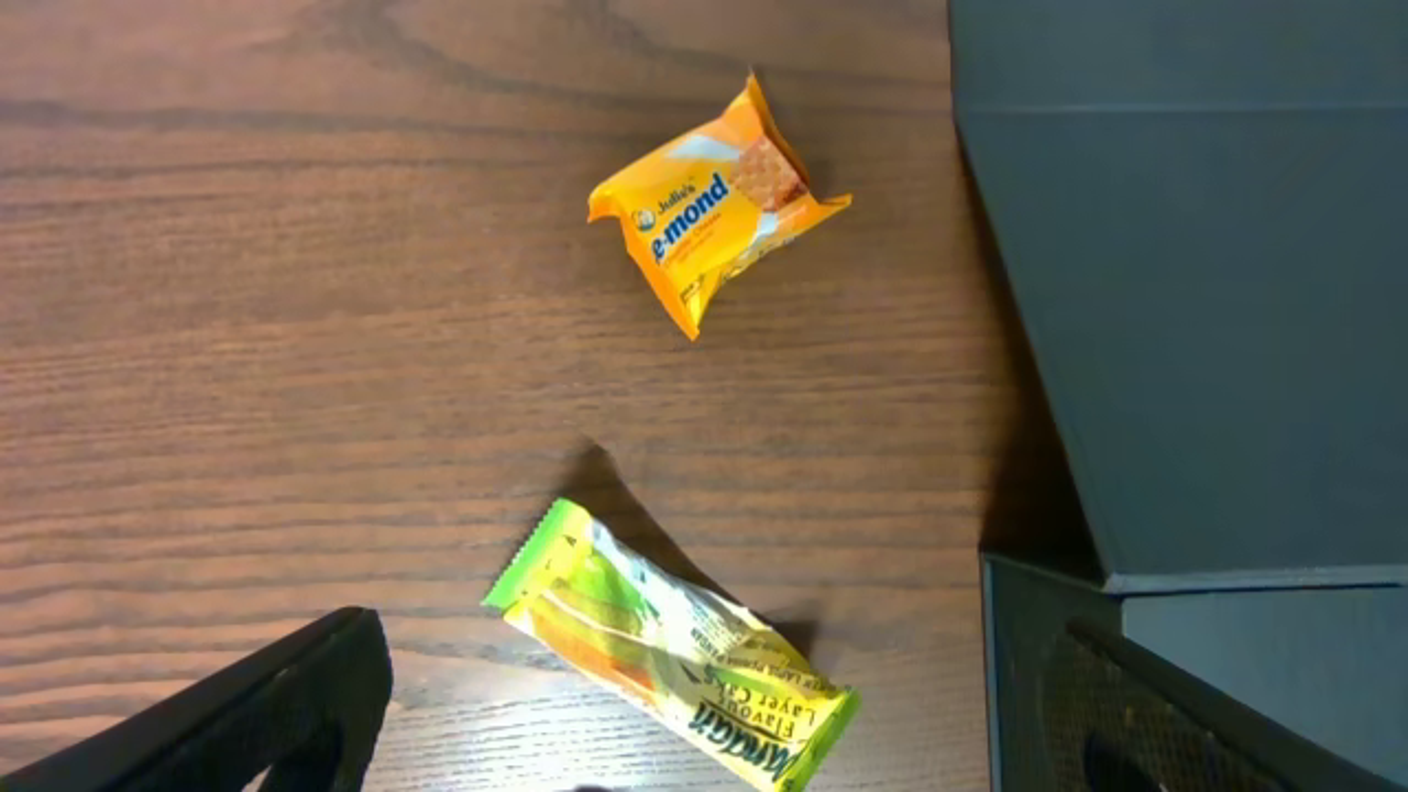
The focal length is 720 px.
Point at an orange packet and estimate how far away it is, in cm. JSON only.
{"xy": [716, 203], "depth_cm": 23.7}
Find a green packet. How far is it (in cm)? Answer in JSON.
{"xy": [669, 658], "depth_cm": 23.3}
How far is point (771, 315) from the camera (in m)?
0.263
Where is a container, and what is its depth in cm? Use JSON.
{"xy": [1191, 287], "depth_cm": 22.6}
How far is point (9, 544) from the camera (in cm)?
24.7
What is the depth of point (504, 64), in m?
0.266
